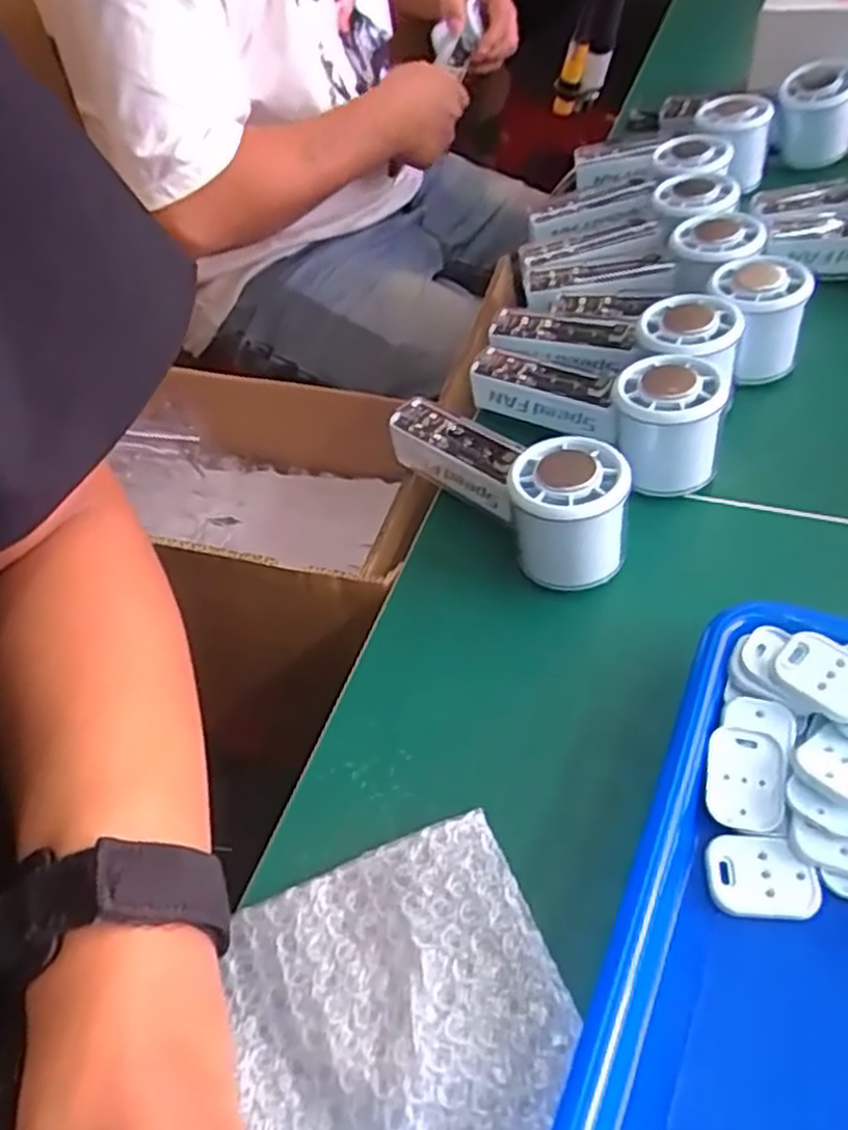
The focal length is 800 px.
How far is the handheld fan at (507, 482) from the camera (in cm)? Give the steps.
Edge pixels: (388, 427), (631, 486)
True size ≈ 13.4 cm
Size in the image = sqrt((631 - 388)^2 + (486 - 427)^2) = 250 px
Distance = focal length * true size / size in the image = 800 * 13.4 / 250 = 42.9 cm
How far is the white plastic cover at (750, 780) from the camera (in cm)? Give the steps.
Edge pixels: (743, 730), (743, 833)
True size ≈ 4.1 cm
Size in the image = 833 - 730 = 103 px
Distance = focal length * true size / size in the image = 800 * 4.1 / 103 = 31.8 cm
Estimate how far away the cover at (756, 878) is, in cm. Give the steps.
Edge pixels: (706, 878), (818, 878)
True size ≈ 4.3 cm
Size in the image = 818 - 706 = 112 px
Distance = focal length * true size / size in the image = 800 * 4.3 / 112 = 30.7 cm
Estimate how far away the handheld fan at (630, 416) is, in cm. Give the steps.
Edge pixels: (472, 398), (720, 432)
True size ≈ 14.4 cm
Size in the image = sqrt((720 - 472)^2 + (432 - 398)^2) = 250 px
Distance = focal length * true size / size in the image = 800 * 14.4 / 250 = 46.1 cm
